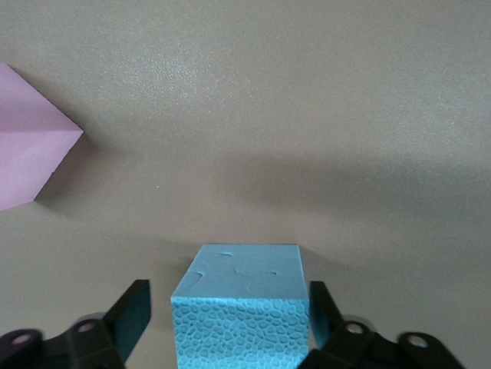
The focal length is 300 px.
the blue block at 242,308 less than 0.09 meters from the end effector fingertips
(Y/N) Y.
